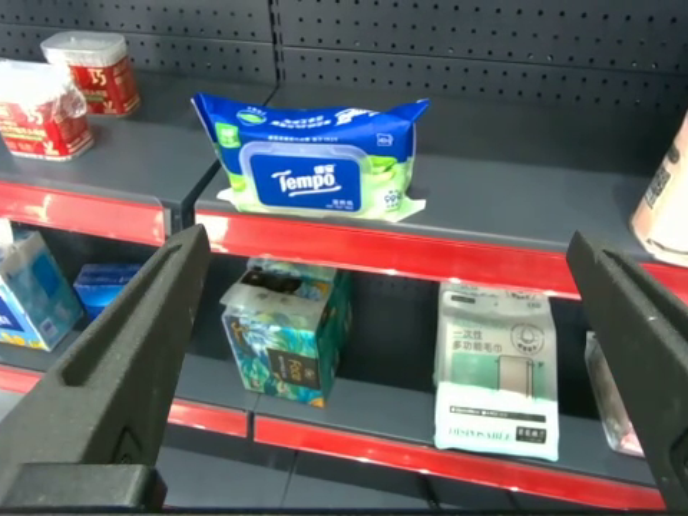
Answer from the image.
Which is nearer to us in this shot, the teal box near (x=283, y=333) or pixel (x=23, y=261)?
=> the teal box near (x=283, y=333)
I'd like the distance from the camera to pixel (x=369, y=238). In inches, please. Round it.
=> roughly 17 in
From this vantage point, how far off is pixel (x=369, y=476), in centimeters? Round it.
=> roughly 101 cm
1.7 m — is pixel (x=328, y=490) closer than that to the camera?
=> yep
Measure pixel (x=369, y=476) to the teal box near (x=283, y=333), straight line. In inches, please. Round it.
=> roughly 22 in
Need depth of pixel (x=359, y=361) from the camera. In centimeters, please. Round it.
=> roughly 79 cm
